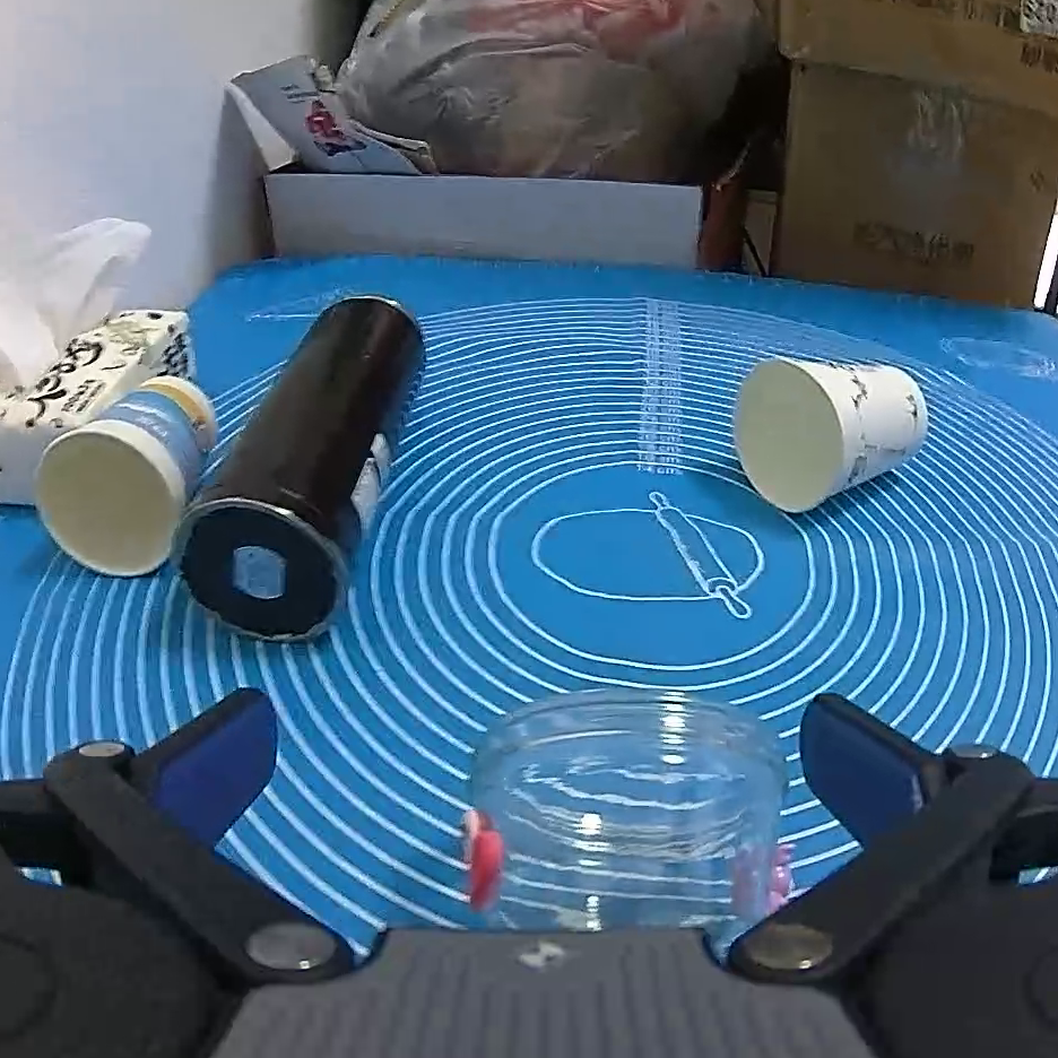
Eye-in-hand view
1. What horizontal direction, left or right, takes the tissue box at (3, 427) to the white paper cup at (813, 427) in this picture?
Right
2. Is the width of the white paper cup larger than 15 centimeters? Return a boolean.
False
